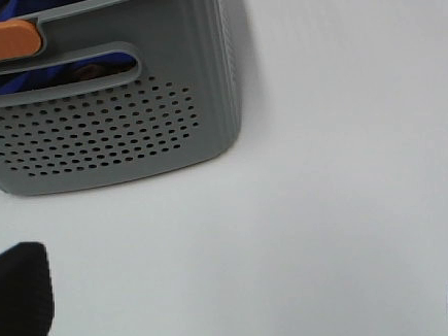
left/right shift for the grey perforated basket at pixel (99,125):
left by 11 cm
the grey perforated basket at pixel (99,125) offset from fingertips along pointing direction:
27 cm
